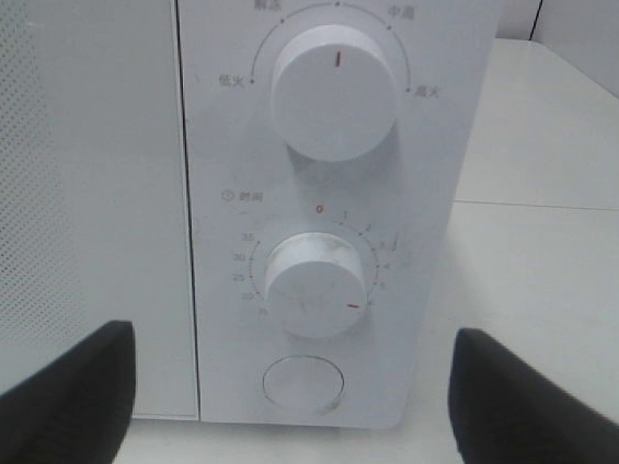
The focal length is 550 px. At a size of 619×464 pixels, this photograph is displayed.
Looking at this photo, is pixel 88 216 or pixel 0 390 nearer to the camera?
pixel 88 216

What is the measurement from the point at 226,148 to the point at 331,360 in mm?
105

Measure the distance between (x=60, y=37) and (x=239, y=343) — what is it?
13.1 centimetres

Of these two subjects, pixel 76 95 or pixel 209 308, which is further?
pixel 209 308

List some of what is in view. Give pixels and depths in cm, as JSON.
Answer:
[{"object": "power knob", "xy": [334, 93], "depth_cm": 15.5}, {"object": "round button", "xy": [302, 384], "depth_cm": 24.2}, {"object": "timer knob", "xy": [316, 285], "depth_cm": 19.2}]

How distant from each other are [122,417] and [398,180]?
4.62 inches

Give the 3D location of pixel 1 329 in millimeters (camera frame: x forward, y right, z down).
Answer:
(221, -124, 39)

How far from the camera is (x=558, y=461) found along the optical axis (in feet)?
0.270

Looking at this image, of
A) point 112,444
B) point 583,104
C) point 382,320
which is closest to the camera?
point 112,444

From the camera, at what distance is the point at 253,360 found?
0.234 meters

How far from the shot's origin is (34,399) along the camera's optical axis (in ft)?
0.268

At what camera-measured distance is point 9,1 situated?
155mm

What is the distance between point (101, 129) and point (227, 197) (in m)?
0.046

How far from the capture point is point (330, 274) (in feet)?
0.622

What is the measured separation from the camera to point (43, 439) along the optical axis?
0.247ft

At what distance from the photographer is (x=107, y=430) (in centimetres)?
10.2

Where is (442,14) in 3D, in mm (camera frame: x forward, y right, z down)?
(160, 38, -63)

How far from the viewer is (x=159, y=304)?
0.217m
